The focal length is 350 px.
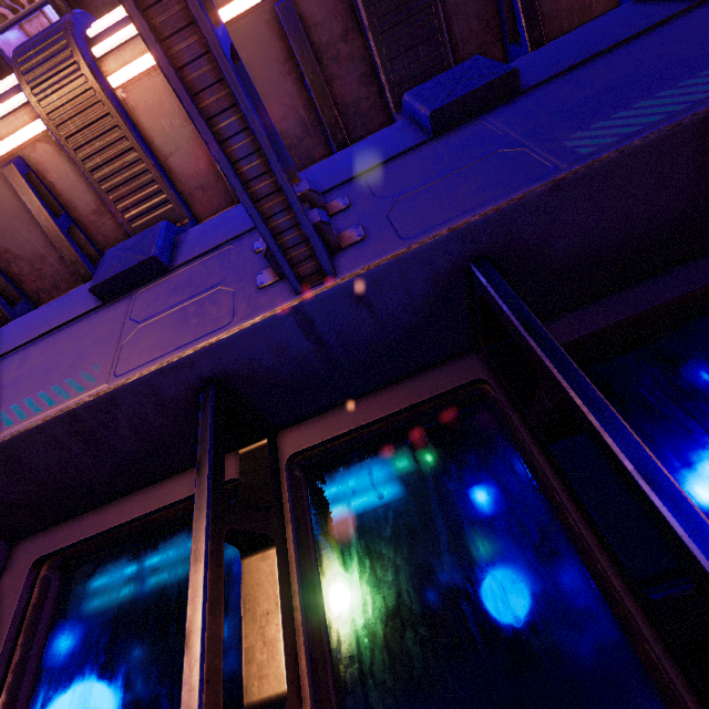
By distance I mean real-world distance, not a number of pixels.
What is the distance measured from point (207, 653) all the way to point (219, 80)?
1485 millimetres

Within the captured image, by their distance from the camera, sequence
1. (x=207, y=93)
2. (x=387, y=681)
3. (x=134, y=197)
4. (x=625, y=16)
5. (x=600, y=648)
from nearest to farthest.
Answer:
1. (x=207, y=93)
2. (x=600, y=648)
3. (x=387, y=681)
4. (x=625, y=16)
5. (x=134, y=197)

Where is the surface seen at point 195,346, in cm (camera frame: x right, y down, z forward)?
(-62, -3, 138)

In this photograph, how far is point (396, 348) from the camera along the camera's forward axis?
1.49 meters

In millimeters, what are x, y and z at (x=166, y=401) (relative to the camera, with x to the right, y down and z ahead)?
(-791, 198, 1494)

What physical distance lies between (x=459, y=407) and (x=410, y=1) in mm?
2147

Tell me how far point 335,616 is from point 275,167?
61.8 inches

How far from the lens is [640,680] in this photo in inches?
38.5

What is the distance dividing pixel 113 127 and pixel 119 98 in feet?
0.60

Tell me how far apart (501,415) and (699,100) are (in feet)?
4.08

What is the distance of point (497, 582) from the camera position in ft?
3.97

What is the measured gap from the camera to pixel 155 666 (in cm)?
144

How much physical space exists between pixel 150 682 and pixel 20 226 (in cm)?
270

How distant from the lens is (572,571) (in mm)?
1157

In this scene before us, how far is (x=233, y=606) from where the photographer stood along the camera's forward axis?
1.47 meters

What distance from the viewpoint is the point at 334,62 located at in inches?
81.0

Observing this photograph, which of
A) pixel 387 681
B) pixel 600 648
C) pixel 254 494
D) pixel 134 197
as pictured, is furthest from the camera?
pixel 134 197

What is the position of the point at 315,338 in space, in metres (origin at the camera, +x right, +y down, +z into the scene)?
(-0.16, -0.06, 1.42)

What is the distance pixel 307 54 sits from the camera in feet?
6.24

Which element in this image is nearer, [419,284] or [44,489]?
[419,284]

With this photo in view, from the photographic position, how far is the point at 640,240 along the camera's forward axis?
1.36 m

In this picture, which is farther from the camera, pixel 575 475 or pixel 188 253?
pixel 188 253

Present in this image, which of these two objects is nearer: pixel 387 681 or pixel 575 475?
pixel 575 475
